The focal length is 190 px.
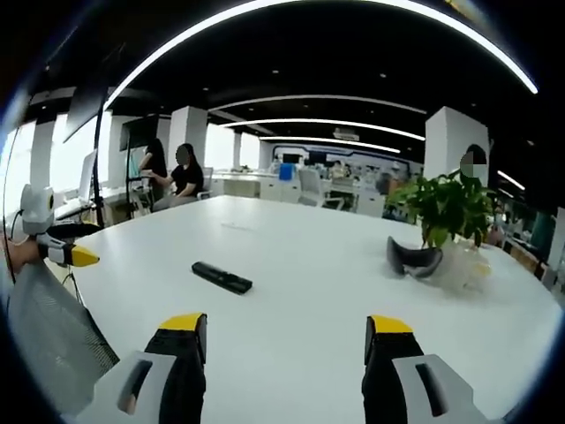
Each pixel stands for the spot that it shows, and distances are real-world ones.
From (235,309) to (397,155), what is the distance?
6262 mm

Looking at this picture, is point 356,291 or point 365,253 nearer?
point 356,291

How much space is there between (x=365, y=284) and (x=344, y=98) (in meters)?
3.553

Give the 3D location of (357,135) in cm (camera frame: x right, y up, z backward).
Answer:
(223.3, 280.6, -490.0)

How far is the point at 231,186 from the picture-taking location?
10.588 ft

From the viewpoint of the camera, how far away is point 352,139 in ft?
16.229

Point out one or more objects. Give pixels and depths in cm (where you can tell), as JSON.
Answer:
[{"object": "table", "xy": [310, 274], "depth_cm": 41.4}, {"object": "potted green plant", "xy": [451, 208]}, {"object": "clear vessel", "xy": [465, 268]}]

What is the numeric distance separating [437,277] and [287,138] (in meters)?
5.780

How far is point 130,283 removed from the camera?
0.284m

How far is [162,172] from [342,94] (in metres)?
3.212

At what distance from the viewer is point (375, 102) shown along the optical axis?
2533 mm

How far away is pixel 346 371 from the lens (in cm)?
17.8

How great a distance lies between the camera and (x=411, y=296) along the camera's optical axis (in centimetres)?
32.4

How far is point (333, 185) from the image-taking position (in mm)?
3063

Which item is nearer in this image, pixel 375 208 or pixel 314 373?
pixel 314 373

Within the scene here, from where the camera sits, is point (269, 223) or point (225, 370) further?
point (269, 223)

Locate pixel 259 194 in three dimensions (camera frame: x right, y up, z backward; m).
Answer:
(-0.429, 0.583, -3.295)

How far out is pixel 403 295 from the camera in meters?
0.330
